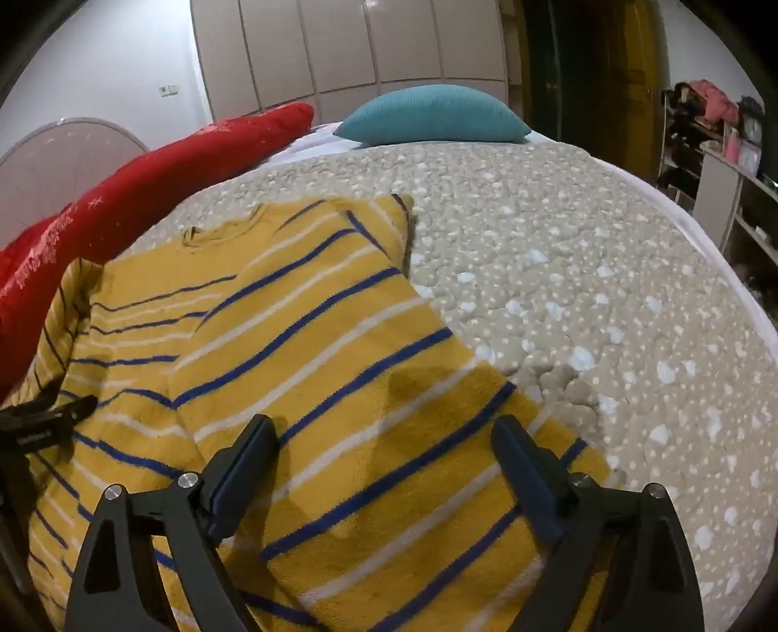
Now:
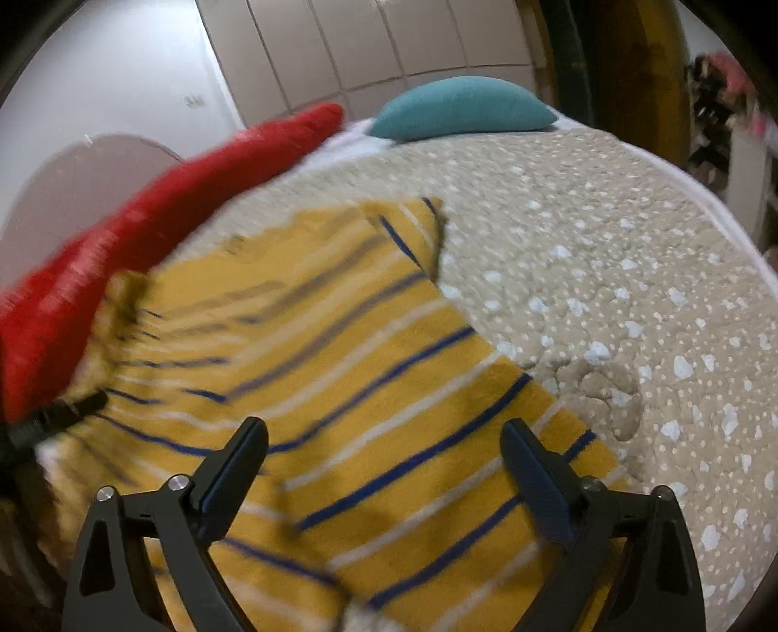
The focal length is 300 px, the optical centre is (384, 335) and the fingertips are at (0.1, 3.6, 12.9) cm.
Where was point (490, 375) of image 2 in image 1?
[471, 383]
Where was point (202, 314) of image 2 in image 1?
[153, 309]
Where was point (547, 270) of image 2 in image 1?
[524, 274]
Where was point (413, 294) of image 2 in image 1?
[387, 290]
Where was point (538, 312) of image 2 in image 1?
[516, 316]
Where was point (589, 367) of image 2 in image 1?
[574, 373]
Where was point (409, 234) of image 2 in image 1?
[379, 230]
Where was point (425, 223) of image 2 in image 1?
[396, 220]
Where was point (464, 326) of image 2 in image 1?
[441, 327]
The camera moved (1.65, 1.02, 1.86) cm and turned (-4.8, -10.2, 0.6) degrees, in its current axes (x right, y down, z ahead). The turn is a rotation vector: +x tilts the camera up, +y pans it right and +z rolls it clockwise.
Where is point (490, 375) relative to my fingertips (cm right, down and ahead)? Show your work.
In image 1: (471, 383)
Lens distortion: too large to triangulate
Estimated depth: about 13.6 cm
Right of the camera: about 5.1 cm
Down from the camera: about 1.9 cm
Offset = (right, down, depth) - fingertips = (5.1, 1.9, 13.6) - (0.1, 3.6, 12.9) = (5.0, -1.7, 0.7) cm
Between the fingers? maybe
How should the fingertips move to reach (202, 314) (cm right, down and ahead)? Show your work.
In image 1: (153, 309)
Lens distortion: too large to triangulate
Estimated depth: about 26.1 cm
Right of the camera: about -18.3 cm
Down from the camera: about -2.1 cm
Offset = (right, down, depth) - fingertips = (-18.3, -2.1, 26.1) - (0.1, 3.6, 12.9) = (-18.4, -5.7, 13.2) cm
Between the fingers? no
